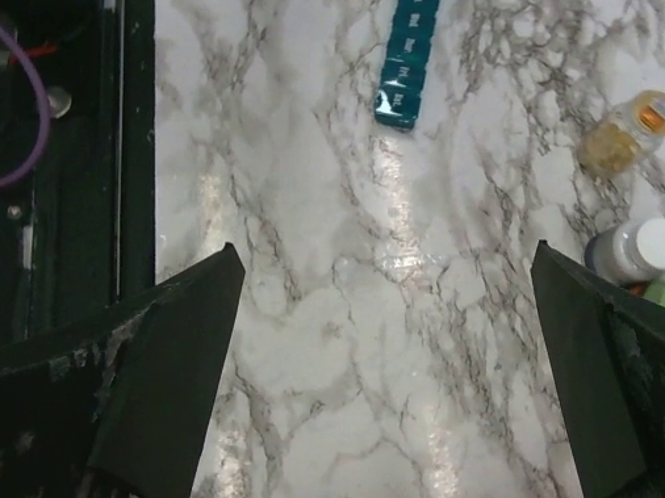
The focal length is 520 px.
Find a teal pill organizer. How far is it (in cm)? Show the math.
Position in the image: (394, 107)
Edges: (392, 28), (431, 35)
Apparent size = sqrt((431 - 392)**2 + (35 - 28)**2) = 40 px
Actual size ~ 3.7 cm
Depth = focal length * actual size / apparent size = 520 * 3.7 / 40 = 48.1 cm
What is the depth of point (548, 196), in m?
0.473
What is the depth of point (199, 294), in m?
0.119
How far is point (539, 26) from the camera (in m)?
0.522
